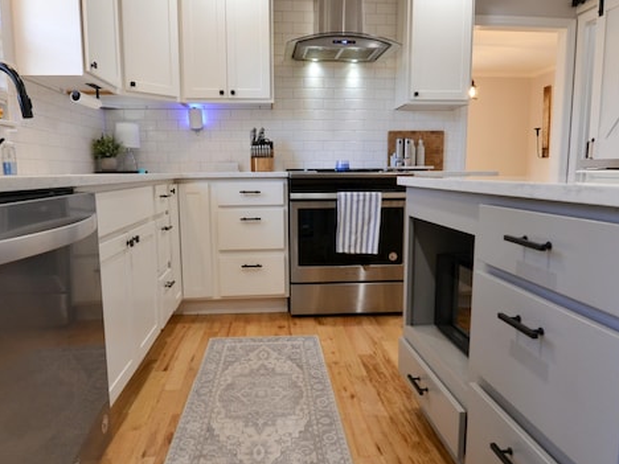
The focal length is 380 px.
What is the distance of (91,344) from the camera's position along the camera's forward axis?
1080 millimetres

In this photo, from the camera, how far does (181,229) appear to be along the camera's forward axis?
8.19 feet

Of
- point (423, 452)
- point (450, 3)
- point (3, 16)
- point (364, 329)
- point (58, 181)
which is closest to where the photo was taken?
point (58, 181)

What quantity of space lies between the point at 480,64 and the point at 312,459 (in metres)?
6.40

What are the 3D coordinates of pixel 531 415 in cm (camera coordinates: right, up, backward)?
(47, -40, -88)

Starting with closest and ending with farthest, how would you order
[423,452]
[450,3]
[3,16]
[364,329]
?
[423,452]
[3,16]
[364,329]
[450,3]

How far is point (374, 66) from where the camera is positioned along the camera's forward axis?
3179 mm

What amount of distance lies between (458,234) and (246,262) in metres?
1.43

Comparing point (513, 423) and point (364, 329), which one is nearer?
point (513, 423)

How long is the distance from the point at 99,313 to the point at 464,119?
319 centimetres

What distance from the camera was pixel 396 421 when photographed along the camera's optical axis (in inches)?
61.2

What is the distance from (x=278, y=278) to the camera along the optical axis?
104 inches

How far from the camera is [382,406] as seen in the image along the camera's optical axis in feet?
5.41

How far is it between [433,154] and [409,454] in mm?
2543

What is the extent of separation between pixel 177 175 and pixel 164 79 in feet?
2.36

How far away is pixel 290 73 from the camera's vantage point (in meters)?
3.08

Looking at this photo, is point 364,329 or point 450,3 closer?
point 364,329

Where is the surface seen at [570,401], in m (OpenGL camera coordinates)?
(0.48, -0.32, -0.77)

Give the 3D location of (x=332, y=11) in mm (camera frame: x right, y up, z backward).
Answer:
(159, 1647, -2829)

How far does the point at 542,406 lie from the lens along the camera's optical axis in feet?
2.78

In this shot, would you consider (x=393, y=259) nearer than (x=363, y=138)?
Yes

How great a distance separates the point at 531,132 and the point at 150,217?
273 inches

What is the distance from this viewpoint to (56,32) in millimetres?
1797
